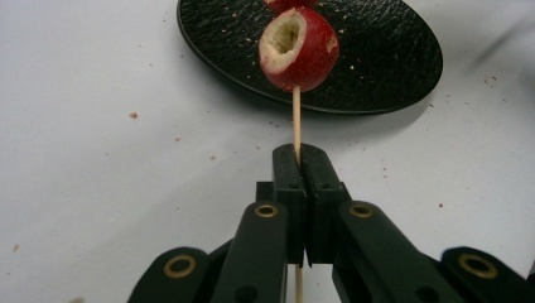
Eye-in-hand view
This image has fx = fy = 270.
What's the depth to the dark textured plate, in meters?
about 0.206 meters
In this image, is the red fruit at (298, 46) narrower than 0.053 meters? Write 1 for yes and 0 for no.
1
